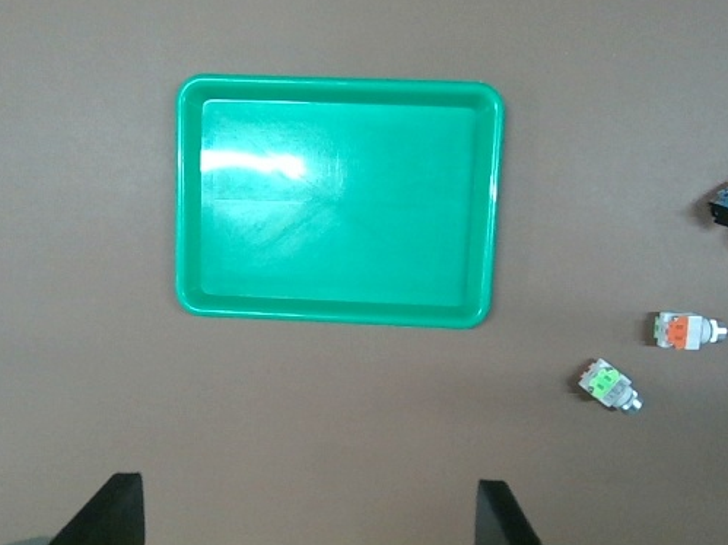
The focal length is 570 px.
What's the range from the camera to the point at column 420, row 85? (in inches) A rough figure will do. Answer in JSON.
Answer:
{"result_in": 23}
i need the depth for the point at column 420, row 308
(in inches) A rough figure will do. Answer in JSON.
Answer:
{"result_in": 24}
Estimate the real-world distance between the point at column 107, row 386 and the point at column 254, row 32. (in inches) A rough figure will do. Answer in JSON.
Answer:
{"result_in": 17}
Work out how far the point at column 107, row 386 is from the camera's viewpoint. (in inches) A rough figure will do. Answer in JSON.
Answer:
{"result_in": 25}
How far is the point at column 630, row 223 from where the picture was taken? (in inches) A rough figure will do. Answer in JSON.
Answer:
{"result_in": 24}
